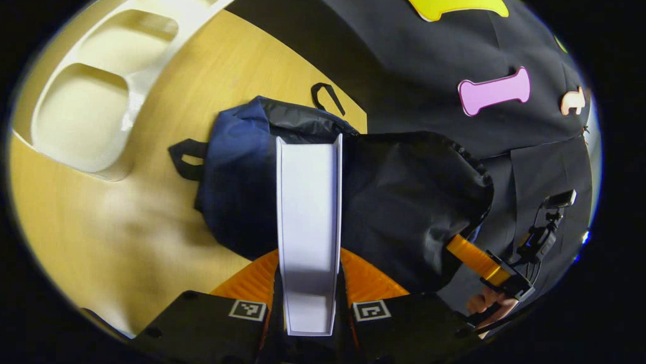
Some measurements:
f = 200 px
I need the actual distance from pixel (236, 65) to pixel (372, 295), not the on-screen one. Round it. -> ~41 centimetres.
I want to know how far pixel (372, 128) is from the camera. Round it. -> ~62 centimetres.
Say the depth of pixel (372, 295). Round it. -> ~9 centimetres.
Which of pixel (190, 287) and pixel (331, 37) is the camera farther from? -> Pixel (331, 37).
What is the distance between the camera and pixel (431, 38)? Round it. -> ~29 centimetres.
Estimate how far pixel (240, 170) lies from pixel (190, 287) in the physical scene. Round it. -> ~22 centimetres.
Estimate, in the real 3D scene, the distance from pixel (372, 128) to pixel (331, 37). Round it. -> ~36 centimetres.
